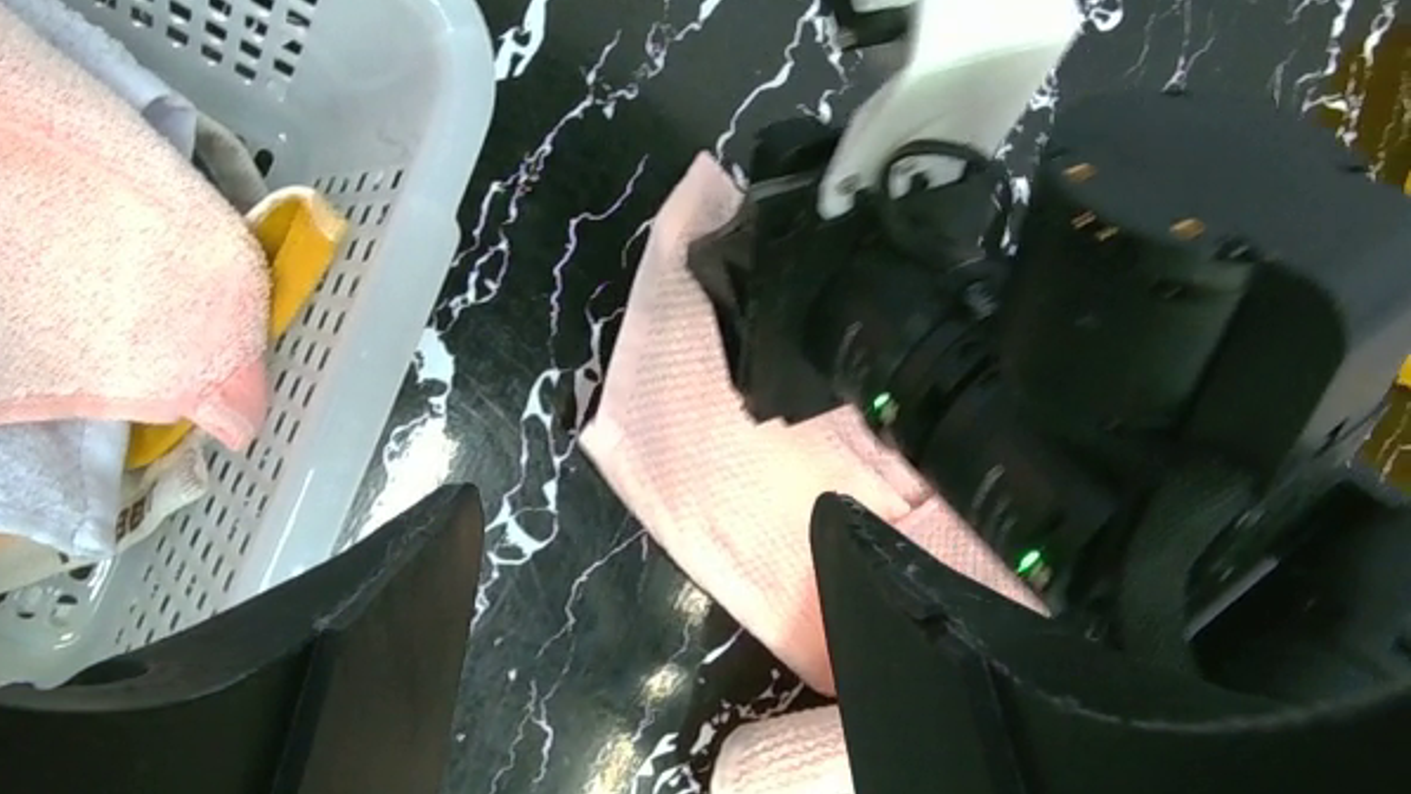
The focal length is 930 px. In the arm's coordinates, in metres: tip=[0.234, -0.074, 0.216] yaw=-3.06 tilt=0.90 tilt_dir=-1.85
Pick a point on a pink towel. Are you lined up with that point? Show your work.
Pink towel: pixel (83, 284)
Going straight down, the gripper lands at: (416, 427)
Offset right in the picture ~ -0.097 m
Offset up in the picture ~ 0.043 m
Picture right, in the arm's axes = (cos(yaw), sin(yaw)) = (cos(-3.06), sin(-3.06)) = (-0.997, -0.082)
Picture up, in the arm's axes = (-sin(yaw), cos(yaw)) = (0.082, -0.997)
Move = offset right * picture right + offset up * picture up = -0.097 * (-0.997, -0.082) + 0.043 * (0.082, -0.997) = (0.100, -0.035) m
Goal = tip + move = (0.234, -0.074) + (0.100, -0.035) = (0.334, -0.109) m
Length of the move = sqrt(0.100**2 + (-0.035)**2) = 0.106 m
Lined up (within 0.02 m)? 0.106 >= 0.02, so no
